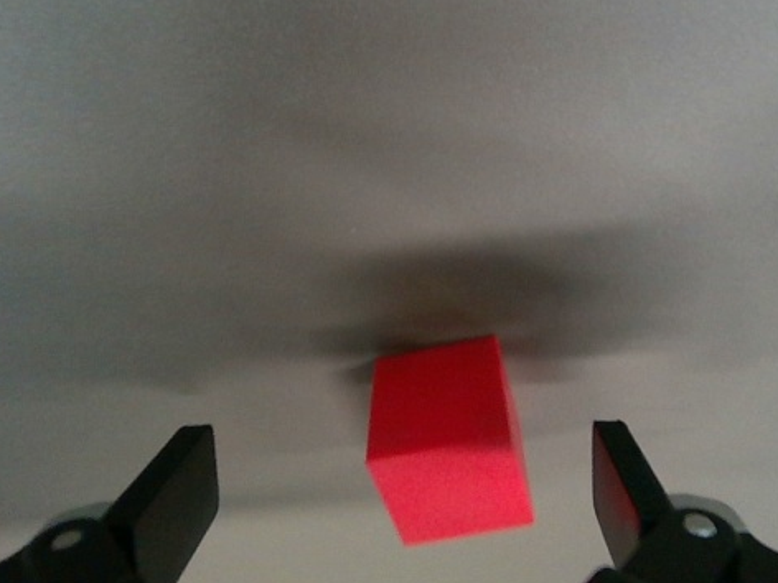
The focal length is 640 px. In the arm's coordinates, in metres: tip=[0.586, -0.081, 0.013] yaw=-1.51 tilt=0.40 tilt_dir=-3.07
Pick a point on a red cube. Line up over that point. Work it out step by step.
Red cube: at (445, 457)
Spot straight below the gripper: (405, 432)
Error right in the picture: about 0.010 m
Error up in the picture: about 0.006 m, ignoring height (the point only appears below the landing spot because of the viewpoint)
Picture right, in the arm's axes = (cos(yaw), sin(yaw)) = (cos(-1.51), sin(-1.51)) = (0.061, -0.998)
Picture up, in the arm's axes = (-sin(yaw), cos(yaw)) = (0.998, 0.061)
Move = error right * picture right + error up * picture up = 0.010 * (0.061, -0.998) + 0.006 * (0.998, 0.061) = (0.007, -0.010) m
Goal = tip + move = (0.586, -0.081) + (0.007, -0.010) = (0.593, -0.091) m
Length of the move = sqrt(0.007^2 + (-0.010)^2) = 0.012 m
Lined up to begin with (within 0.02 m)? 0.012 < 0.02, so yes
